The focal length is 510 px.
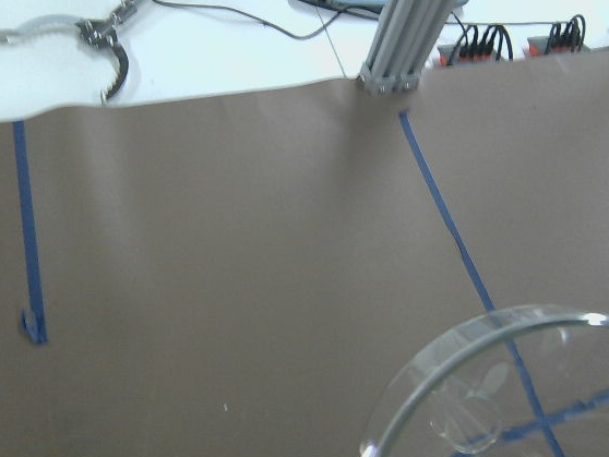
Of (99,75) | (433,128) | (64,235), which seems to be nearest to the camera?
(64,235)

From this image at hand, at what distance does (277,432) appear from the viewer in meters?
0.329

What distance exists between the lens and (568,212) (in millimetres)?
527

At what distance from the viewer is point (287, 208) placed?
470 mm

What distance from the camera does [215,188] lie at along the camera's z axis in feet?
1.520

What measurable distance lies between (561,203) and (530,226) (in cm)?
5.2

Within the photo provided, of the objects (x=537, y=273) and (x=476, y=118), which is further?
(x=476, y=118)

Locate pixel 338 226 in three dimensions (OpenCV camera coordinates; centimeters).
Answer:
(3.2, -0.2, 47.4)

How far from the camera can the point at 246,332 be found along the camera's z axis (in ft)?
1.251

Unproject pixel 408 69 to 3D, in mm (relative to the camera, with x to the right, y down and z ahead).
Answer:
(110, -168, 530)

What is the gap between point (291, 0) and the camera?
0.713 metres

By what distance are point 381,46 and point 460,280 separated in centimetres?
24.2

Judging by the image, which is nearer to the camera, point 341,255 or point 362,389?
point 362,389

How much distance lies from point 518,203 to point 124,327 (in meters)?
0.395

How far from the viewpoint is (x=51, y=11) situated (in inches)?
24.83

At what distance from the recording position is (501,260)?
485 millimetres

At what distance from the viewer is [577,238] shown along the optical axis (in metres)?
0.516

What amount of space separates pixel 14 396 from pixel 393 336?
0.266 m

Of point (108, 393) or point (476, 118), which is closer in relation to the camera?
point (108, 393)

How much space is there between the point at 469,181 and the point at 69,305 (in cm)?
38.6

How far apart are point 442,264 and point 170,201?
0.255 m

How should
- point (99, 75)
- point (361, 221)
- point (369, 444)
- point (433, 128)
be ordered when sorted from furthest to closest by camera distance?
point (99, 75), point (433, 128), point (361, 221), point (369, 444)

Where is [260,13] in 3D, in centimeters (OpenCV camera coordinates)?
(-6.1, -29.5, 69.4)
